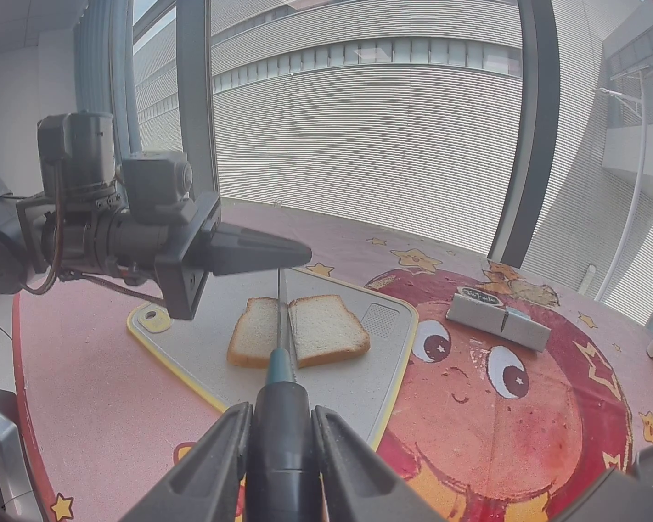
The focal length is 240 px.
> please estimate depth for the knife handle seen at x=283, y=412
Depth: 0.068 m.
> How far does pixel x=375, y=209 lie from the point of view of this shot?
Its depth is about 0.869 m.
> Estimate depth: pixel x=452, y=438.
0.130 m.
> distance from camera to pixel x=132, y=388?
It's about 0.126 m away.
